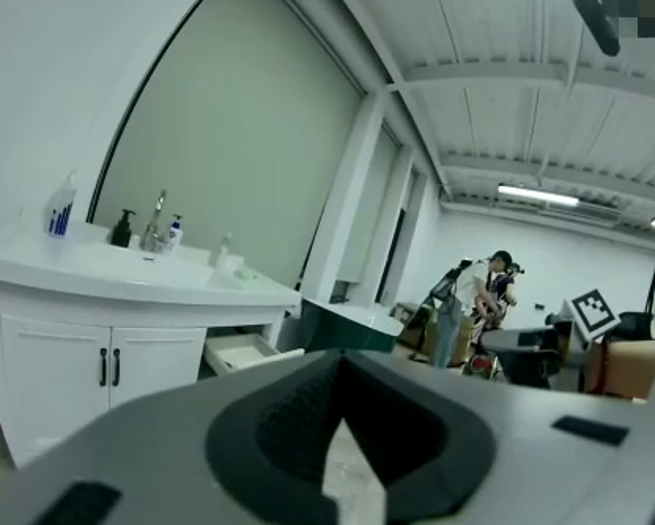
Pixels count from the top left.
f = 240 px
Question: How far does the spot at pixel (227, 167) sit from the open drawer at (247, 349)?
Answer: 38.4 inches

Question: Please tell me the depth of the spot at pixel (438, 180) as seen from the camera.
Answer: 144.0 inches

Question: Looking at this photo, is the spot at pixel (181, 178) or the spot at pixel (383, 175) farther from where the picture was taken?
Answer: the spot at pixel (383, 175)

